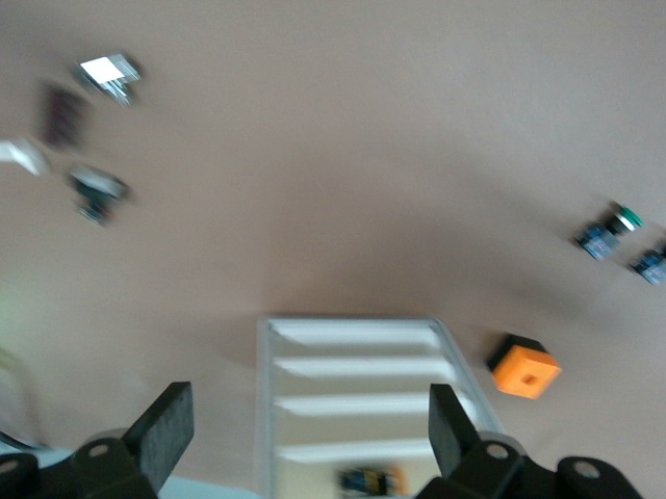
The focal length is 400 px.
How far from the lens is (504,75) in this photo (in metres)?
0.473

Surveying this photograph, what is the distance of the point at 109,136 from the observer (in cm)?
46.4

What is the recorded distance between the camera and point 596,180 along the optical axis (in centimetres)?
55.7

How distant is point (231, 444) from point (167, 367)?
22.3 centimetres

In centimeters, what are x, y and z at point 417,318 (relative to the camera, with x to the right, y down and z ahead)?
(13.2, 10.5, 65.4)

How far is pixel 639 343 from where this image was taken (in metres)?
0.738

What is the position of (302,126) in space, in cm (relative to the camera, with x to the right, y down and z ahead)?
(-4.1, -15.2, 48.0)

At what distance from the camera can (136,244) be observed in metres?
0.537

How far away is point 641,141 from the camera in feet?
1.752

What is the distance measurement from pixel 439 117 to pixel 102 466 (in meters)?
0.486

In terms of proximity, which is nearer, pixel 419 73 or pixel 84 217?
pixel 419 73

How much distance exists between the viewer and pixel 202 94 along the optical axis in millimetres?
451

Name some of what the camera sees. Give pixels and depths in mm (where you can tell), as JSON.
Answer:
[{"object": "yellow button", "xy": [366, 480], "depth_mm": 451}, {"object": "top drawer", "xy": [311, 476]}]

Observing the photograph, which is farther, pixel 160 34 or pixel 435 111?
pixel 435 111

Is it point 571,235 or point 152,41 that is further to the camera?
point 571,235

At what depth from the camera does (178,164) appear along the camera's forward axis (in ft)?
1.602

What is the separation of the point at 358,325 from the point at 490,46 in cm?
41.3

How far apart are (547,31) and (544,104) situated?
0.267ft
